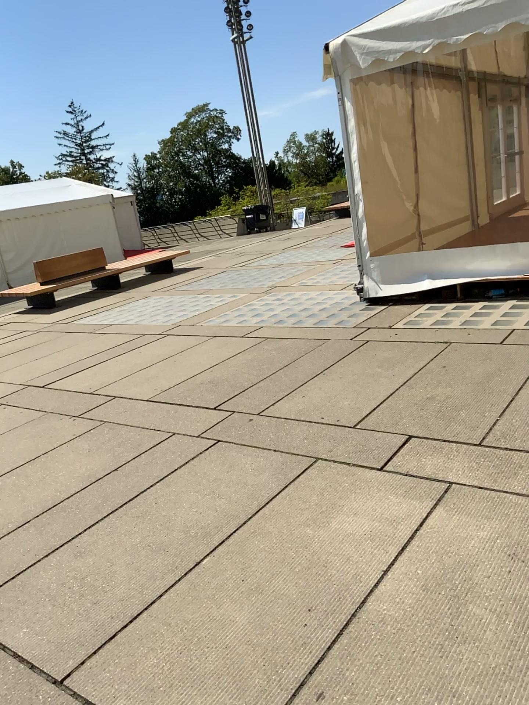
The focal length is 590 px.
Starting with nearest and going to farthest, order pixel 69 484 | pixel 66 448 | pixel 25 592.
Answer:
pixel 25 592
pixel 69 484
pixel 66 448

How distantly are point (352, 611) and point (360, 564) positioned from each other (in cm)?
27

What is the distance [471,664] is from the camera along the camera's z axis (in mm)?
1788

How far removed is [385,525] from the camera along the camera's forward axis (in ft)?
8.40

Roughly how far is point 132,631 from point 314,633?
2.23ft

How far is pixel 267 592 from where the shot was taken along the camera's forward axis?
2.26 metres

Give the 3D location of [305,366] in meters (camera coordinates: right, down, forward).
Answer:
(0.35, 0.18, 4.84)

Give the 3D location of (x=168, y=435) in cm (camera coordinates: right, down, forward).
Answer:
(-64, 61, 395)

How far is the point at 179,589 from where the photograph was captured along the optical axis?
2355 millimetres

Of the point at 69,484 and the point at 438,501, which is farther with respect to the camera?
the point at 69,484

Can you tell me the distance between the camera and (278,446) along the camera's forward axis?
3.51m

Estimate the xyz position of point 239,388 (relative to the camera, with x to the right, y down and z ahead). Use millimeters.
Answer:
(-185, 343, 4617)

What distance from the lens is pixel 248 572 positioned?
2389mm

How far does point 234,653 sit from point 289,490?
1.08 m

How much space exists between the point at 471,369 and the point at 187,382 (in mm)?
2277

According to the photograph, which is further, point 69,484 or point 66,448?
point 66,448

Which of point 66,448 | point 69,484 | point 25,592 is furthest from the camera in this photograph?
point 66,448

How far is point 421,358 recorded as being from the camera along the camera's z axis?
459 cm

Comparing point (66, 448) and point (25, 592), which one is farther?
point (66, 448)

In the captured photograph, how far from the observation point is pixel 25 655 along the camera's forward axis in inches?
84.3

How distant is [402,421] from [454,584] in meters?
1.50

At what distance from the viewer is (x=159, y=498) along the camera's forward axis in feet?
10.2

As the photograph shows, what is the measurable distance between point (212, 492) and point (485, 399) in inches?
71.6
